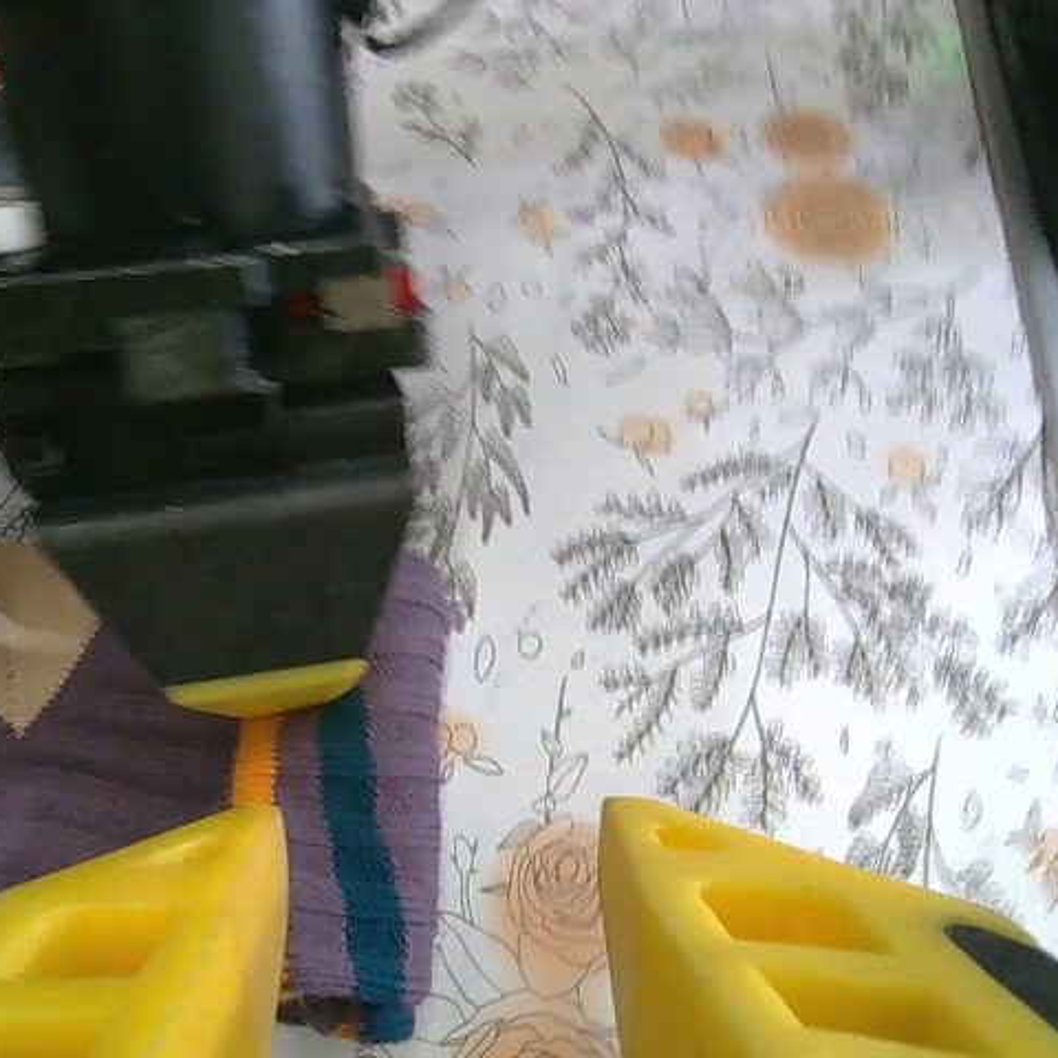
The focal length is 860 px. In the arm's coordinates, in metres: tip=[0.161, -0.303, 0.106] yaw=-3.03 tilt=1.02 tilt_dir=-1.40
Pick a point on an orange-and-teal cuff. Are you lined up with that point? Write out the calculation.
Orange-and-teal cuff: at (347, 860)
Going straight down, the gripper lands at: (478, 947)
Error right in the picture ≈ -0.021 m
Error up in the picture ≈ 0.010 m
Picture right, in the arm's axes = (cos(yaw), sin(yaw)) = (cos(-3.03), sin(-3.03)) = (-0.994, -0.111)
Picture up, in the arm's axes = (-sin(yaw), cos(yaw)) = (0.111, -0.994)
Move = error right × picture right + error up × picture up = -0.021 × (-0.994, -0.111) + 0.010 × (0.111, -0.994) = (0.022, -0.008) m
Target = tip + move = (0.161, -0.303) + (0.022, -0.008) = (0.183, -0.311) m
Length of the move = √(0.022² + (-0.008)²) = 0.023 m
Lined up (within 0.02 m)? 0.023 ≥ 0.02, so no
